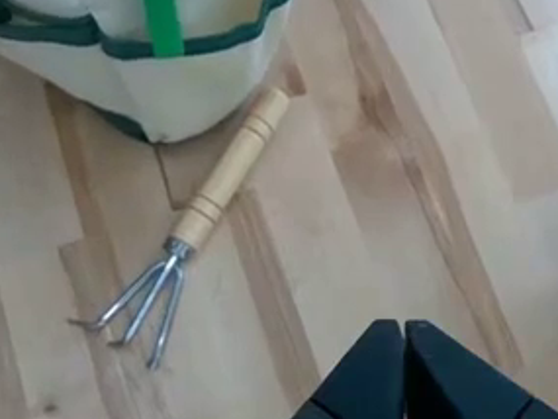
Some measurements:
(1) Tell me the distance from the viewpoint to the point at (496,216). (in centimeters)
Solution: The estimated depth of the point at (496,216) from the camera is 33.5 cm.
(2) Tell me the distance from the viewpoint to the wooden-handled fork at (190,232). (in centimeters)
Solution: Along the camera's viewing axis, the wooden-handled fork at (190,232) is 31.6 cm out.
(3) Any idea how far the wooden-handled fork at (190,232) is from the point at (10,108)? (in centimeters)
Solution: Between the wooden-handled fork at (190,232) and the point at (10,108), the distance is 11.7 cm.
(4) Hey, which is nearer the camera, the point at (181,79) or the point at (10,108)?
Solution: Comparing how far the point at (181,79) and the point at (10,108) are from the camera, the nearer is the point at (181,79).
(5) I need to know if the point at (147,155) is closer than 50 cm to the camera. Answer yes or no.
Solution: yes
